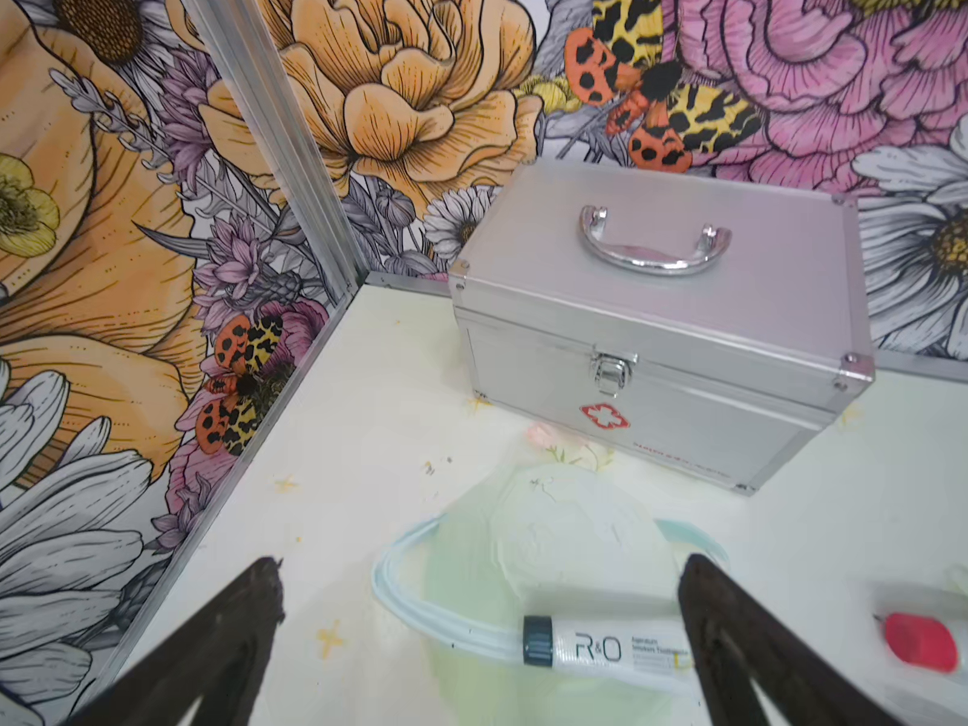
how far from the white toothpaste tube at pixel (x=632, y=651) are the gripper tips right now
0.240 metres.
